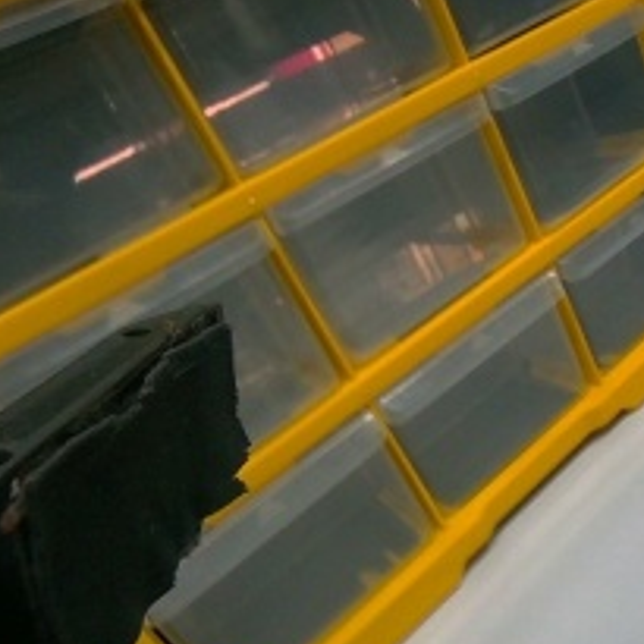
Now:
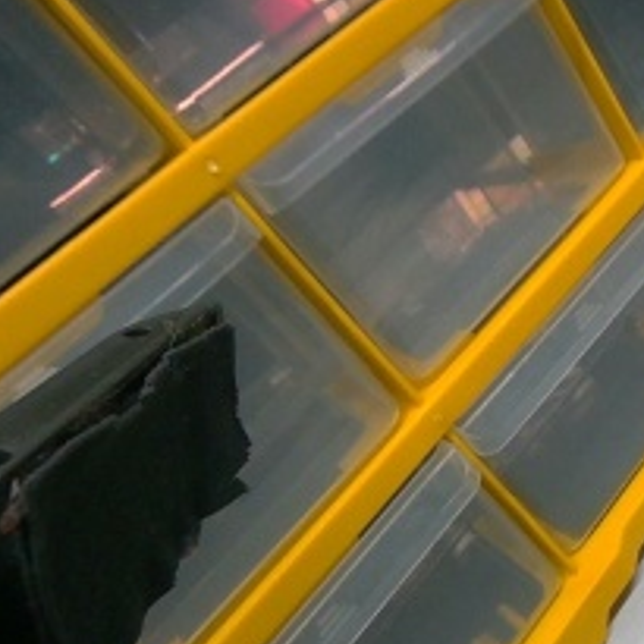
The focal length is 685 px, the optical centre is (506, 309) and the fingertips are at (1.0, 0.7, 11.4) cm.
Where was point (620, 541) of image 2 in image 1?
[481, 511]
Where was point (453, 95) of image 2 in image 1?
[419, 178]
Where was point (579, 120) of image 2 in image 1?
[501, 208]
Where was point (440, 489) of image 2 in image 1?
[357, 439]
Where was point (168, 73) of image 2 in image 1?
[234, 134]
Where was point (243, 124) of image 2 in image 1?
[277, 175]
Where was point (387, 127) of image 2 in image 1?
[369, 192]
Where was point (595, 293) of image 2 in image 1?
[489, 328]
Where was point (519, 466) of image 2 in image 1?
[417, 439]
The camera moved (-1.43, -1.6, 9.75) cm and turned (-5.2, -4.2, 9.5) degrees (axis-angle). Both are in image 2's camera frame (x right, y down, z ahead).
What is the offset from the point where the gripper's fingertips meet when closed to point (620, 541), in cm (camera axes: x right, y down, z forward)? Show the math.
Match in image 1: (481, 511)
Lens distortion: small
Corrected for the turn = (481, 511) rotated by (5.2, 4.2, -9.5) degrees = (559, 443)
Shift in y = 443 − 541 = -98 px
Pixels from centre = 443 − 309 = 134 px
Depth = (focal length × move down − pixels from centre × move ahead) ÷ shift = (685 × (-1.6) − 134 × 9.75) ÷ (-98) = (-1096 − 1306.5) ÷ (-98) = -2402.5 ÷ (-98) = 24.5 cm
Right of the camera = (x − centre x) × depth ÷ focal length = (620 − 506) × 24.5 ÷ 685 = 4.1 cm
Down from the camera = (y − centre y) × depth ÷ focal length = (541 − 309) × 24.5 ÷ 685 = 8.3 cm
Offset = (right, down, depth) − fingertips = (4.1, 8.3, 24.5) − (1.0, 0.7, 11.4) = (3.1, 7.6, 13.1) cm
Would closing now pinch that exact spot? no
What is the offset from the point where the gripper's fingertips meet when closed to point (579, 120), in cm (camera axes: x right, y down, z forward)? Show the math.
Match in image 1: (501, 208)
Lens distortion: small
Corrected for the turn = (501, 208) rotated by (5.2, 4.2, -9.5) degrees = (529, 142)
Shift in x = 529 − 579 = -50 px
Pixels from centre = 529 − 506 = 23 px
Depth = (focal length × move right − pixels from centre × move ahead) ÷ shift = (685 × (-1.43) − 23 × 9.75) ÷ (-50) = (-979.55 − 224.25) ÷ (-50) = -1203.8 ÷ (-50) = 24.1 cm
Right of the camera = (x − centre x) × depth ÷ focal length = (579 − 506) × 24.1 ÷ 685 = 2.6 cm
Down from the camera = (y − centre y) × depth ÷ focal length = (120 − 309) × 24.1 ÷ 685 = -6.6 cm
Offset = (right, down, depth) − fingertips = (2.6, -6.6, 24.1) − (1.0, 0.7, 11.4) = (1.6, -7.3, 12.7) cm
Would closing now pinch that exact spot? no
